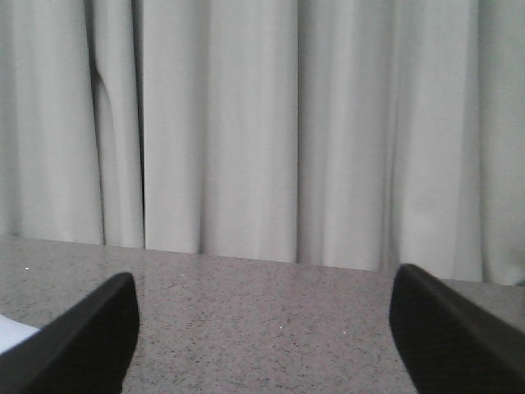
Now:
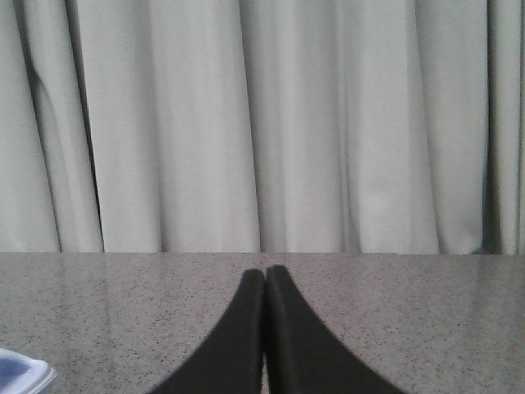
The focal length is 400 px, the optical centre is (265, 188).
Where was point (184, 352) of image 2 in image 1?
[219, 355]
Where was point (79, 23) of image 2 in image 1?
[142, 27]
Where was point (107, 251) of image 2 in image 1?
[148, 248]
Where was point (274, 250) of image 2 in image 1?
[310, 262]
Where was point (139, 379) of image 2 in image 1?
[175, 377]
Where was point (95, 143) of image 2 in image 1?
[146, 143]
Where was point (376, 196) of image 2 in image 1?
[420, 217]
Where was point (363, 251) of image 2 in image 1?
hidden
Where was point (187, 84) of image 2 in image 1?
[238, 92]
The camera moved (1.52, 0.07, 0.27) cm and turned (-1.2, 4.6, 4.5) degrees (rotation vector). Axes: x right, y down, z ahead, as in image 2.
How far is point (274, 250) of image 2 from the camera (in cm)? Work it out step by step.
Same point in image 1: (310, 262)
Lens distortion: small
Without the rotation = (310, 262) rotated by (1.2, -4.6, -4.5) degrees = (283, 250)
Shift in x = 283 - 274 = 9 px, too small to triangulate
Depth by eye ≈ 68.7 cm
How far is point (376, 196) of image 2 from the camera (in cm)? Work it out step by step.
Same point in image 1: (420, 217)
Lens distortion: small
Without the rotation = (420, 217) rotated by (1.2, -4.6, -4.5) degrees = (385, 197)
Shift in x = 385 - 376 = 9 px, too small to triangulate
Depth by eye ≈ 65.7 cm
